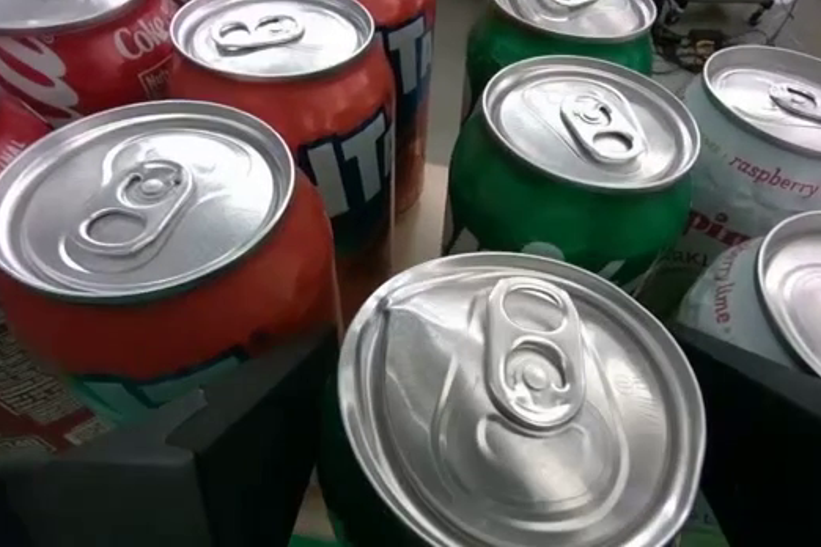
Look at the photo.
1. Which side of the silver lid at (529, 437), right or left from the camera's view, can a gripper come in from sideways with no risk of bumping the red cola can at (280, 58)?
Right
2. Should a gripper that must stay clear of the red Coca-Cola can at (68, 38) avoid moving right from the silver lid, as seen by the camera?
No
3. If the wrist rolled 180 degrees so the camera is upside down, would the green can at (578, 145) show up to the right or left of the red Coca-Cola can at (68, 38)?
Left
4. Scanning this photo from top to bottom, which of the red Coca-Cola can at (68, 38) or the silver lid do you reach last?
The silver lid
